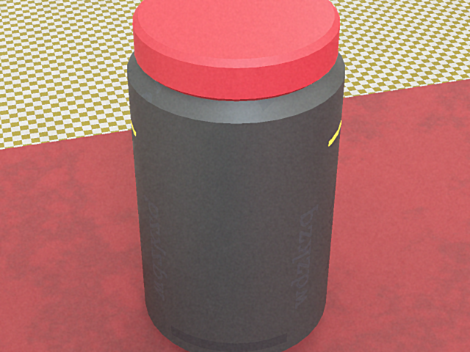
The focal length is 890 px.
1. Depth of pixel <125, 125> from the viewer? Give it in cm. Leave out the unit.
211
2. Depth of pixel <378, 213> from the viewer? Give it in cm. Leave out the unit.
42
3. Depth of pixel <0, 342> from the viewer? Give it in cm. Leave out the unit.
36
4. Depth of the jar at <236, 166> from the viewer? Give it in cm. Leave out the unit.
29
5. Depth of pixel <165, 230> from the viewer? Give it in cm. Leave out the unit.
32
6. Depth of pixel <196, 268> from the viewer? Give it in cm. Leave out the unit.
32
